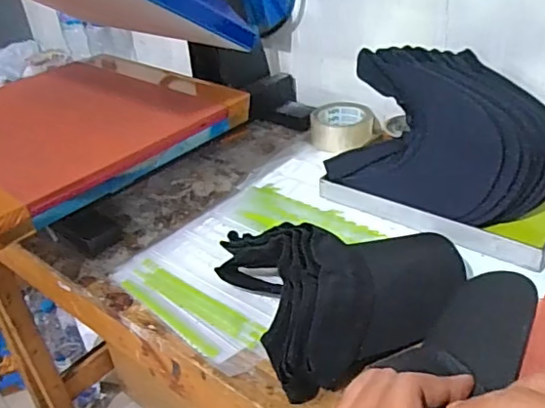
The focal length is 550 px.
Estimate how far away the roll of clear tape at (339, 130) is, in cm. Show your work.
Opposite edges: (310, 126), (377, 126)
Physical span ≈ 11.1 cm
Span in pixels = 377 - 310 = 67 px
Distance from the camera = focal length · physical span / span in pixels = 550 · 11.1 / 67 = 91.1 cm
